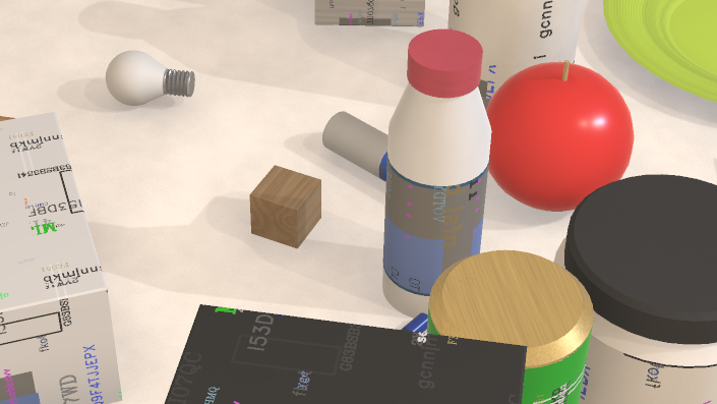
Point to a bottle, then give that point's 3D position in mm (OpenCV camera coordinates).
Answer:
(434, 168), at (31, -14, 572)

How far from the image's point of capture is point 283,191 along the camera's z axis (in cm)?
65.6

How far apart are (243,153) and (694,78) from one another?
0.811 feet

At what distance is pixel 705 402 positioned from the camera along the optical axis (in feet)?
1.58

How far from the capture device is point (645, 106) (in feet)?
2.48

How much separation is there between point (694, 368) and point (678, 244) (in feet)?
0.14

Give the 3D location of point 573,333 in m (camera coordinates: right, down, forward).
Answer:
(0.067, 0.041, 0.437)

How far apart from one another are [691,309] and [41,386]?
263mm

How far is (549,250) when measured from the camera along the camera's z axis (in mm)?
665

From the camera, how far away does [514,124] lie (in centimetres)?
64.9

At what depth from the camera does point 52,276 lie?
0.55 metres

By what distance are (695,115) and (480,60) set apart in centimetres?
23.5

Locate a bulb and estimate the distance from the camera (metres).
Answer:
(144, 78), 0.729 metres

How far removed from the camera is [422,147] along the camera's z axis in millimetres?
568

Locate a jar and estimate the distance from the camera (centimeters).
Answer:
(673,311), 46.1 centimeters

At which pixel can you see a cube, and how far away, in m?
(286, 207), 0.649 m

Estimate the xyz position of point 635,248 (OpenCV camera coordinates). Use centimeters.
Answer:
(9.6, 1.6, 48.4)

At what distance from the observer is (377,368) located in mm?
369
